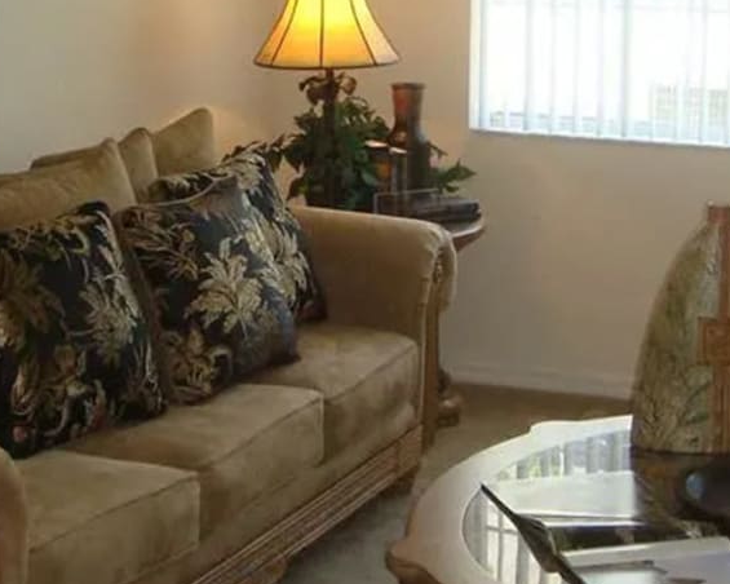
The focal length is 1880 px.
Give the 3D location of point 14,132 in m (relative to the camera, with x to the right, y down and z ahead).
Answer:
(-0.86, -0.39, 4.65)

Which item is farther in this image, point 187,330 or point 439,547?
point 187,330

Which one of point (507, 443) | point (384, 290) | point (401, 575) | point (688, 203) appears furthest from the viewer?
point (688, 203)

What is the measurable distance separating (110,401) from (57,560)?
2.10 ft

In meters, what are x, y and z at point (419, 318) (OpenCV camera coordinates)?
(0.13, 0.07, 4.66)

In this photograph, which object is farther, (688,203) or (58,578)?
(688,203)

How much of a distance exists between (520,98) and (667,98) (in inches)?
18.3

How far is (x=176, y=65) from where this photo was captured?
541 centimetres

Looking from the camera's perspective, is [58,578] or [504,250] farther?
[504,250]

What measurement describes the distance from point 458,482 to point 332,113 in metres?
2.01

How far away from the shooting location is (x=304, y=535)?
4.15m

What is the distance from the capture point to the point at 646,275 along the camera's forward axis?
563cm

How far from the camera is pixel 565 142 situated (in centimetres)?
566

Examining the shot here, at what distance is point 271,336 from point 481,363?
1766 millimetres

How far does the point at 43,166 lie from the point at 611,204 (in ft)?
6.43

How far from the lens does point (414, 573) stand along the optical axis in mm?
3042

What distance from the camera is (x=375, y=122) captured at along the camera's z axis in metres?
5.37

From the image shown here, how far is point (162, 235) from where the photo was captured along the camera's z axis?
4069 mm

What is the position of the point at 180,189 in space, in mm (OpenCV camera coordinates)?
(-426, -237, 4339)

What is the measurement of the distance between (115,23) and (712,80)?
1737 millimetres

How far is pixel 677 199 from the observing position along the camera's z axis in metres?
5.56

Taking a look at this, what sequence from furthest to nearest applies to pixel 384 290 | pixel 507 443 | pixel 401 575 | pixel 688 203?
pixel 688 203, pixel 384 290, pixel 507 443, pixel 401 575

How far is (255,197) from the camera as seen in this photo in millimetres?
4443
